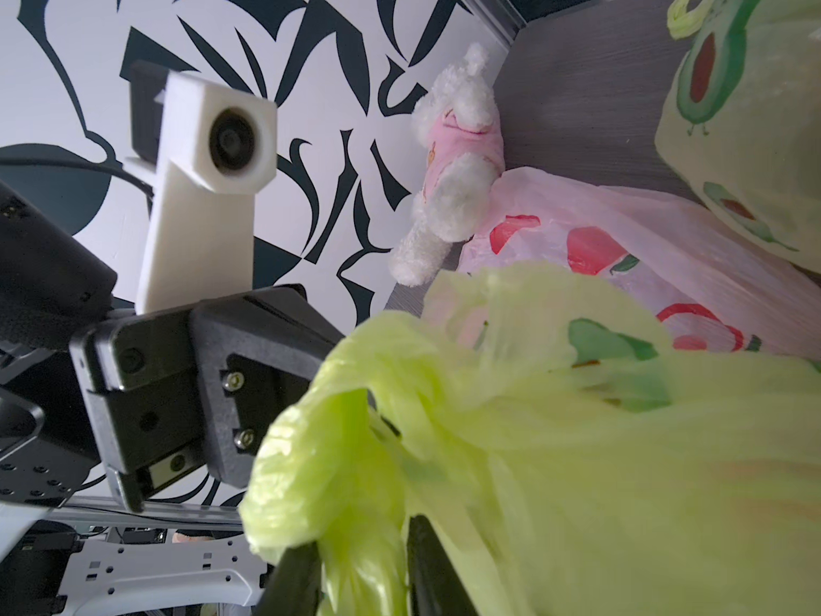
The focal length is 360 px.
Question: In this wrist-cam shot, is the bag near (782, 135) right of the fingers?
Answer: yes

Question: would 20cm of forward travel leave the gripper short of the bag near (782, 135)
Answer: no

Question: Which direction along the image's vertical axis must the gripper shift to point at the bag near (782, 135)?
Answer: up

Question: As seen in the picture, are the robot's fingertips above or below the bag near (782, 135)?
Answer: below

